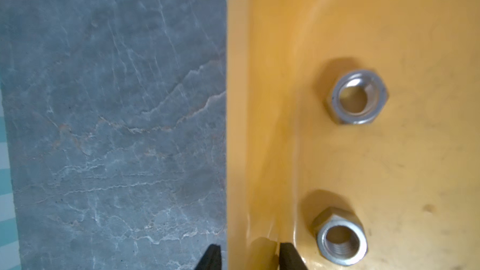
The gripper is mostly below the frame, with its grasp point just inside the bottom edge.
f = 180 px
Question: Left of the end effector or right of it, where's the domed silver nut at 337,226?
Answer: right

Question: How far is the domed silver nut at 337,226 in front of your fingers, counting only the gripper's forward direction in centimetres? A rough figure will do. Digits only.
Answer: 1

